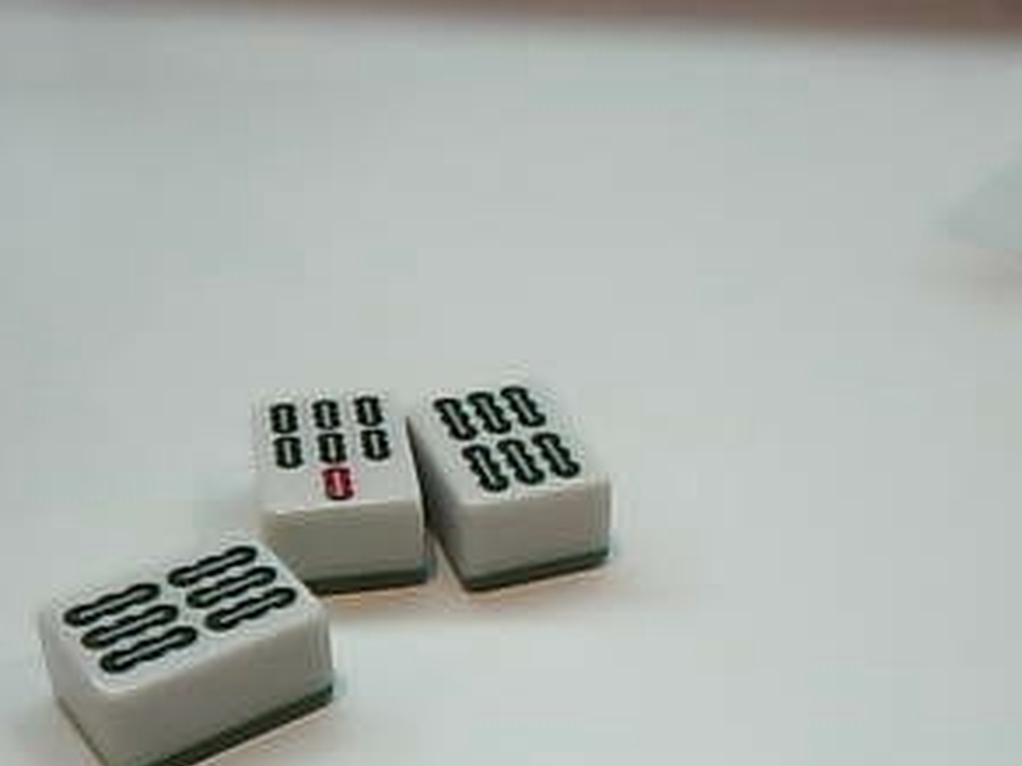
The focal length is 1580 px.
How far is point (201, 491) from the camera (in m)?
0.359
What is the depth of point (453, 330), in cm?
42.0
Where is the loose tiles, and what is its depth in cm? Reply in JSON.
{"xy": [337, 533], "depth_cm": 32.0}
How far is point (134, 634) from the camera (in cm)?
28.4
